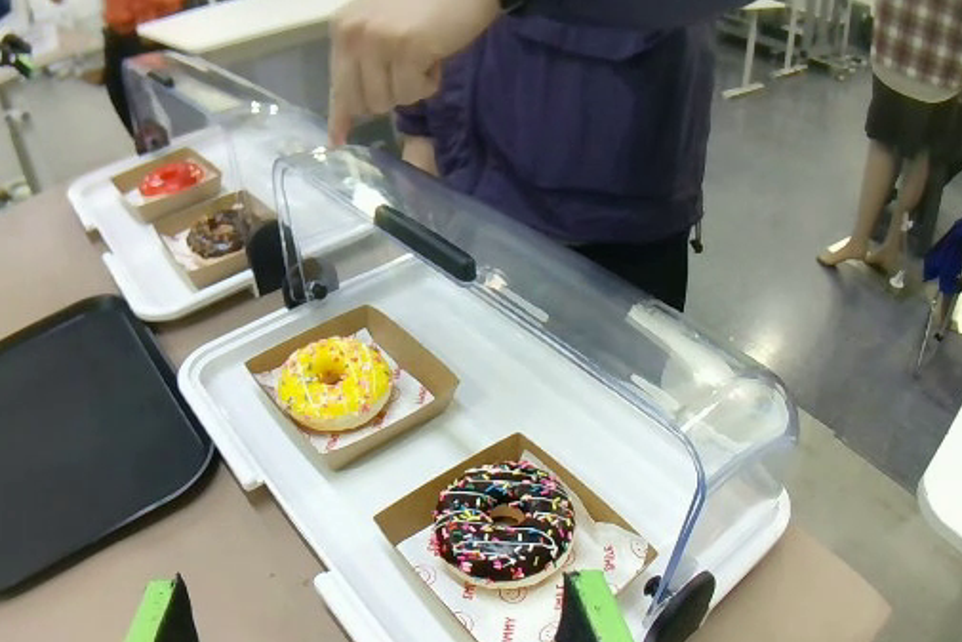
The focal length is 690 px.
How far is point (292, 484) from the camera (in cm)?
51.1
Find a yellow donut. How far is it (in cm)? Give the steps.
Location: (336, 381)
Edge pixels: (277, 384), (391, 384)
Size in the image = 391 - 277 = 114 px
True size ≈ 9.3 cm
Distance from the camera = focal length × true size / size in the image = 690 × 9.3 / 114 = 56.3 cm
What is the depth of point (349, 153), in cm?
53.0
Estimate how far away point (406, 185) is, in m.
0.472
